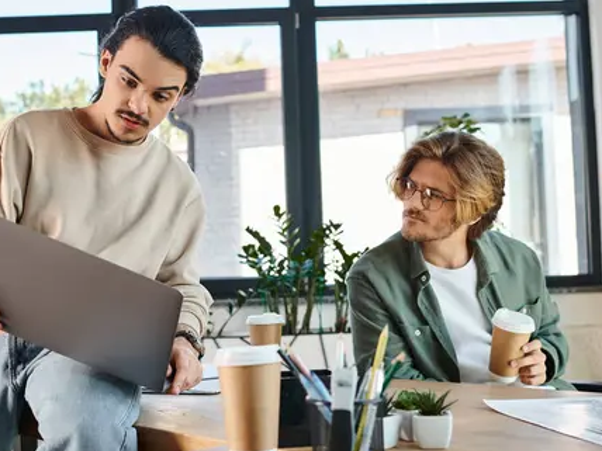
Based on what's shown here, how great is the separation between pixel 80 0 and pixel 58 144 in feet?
9.45

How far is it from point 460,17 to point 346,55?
65 cm

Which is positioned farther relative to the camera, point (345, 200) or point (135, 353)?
point (345, 200)

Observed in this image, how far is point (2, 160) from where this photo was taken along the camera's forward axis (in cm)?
170

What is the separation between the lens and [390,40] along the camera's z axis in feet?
15.0

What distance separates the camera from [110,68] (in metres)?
1.86

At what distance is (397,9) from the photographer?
14.8 ft

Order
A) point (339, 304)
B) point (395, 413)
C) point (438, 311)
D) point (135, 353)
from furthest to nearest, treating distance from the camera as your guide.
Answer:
point (339, 304)
point (438, 311)
point (135, 353)
point (395, 413)

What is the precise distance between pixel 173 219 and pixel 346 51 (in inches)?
113

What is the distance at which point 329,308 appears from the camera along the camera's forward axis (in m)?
4.17

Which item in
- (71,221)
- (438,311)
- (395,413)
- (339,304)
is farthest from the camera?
(339,304)

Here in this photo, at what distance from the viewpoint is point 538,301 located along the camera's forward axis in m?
2.22

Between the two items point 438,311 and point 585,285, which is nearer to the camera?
point 438,311

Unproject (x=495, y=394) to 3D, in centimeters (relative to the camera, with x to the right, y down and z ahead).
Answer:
(34, 29, 150)

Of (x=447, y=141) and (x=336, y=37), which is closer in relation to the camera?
(x=447, y=141)

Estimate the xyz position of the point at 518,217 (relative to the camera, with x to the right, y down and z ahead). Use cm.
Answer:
(113, -4, 452)

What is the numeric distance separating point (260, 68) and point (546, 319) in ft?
8.65

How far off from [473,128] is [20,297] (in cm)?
305

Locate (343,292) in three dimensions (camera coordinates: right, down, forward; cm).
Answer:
(20, 32, 403)

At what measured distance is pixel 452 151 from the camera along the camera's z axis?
2229mm

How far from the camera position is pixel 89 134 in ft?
6.01

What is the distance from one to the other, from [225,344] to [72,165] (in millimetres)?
2176

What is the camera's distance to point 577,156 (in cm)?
459
